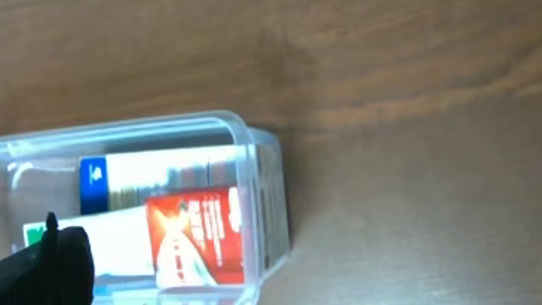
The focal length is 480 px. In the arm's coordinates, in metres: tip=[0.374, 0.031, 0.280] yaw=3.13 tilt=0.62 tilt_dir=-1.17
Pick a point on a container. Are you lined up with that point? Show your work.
Container: at (189, 165)
Spot straight below the gripper: (431, 189)
Gap right in the image ≈ -0.187 m
Gap up in the image ≈ 0.017 m
Image right, in the arm's axes = (cos(yaw), sin(yaw)) = (cos(3.13), sin(3.13)) = (-1.000, 0.012)
Image up, in the arm's axes = (-sin(yaw), cos(yaw)) = (-0.012, -1.000)
Move = gap right × image right + gap up × image up = -0.187 × (-1.000, 0.012) + 0.017 × (-0.012, -1.000) = (0.187, -0.019) m
Target = tip + move = (0.374, 0.031) + (0.187, -0.019) = (0.561, 0.012) m
Length of the move = √(0.187² + (-0.019)²) = 0.188 m
Lined up (within 0.02 m)? 0.188 ≥ 0.02, so no
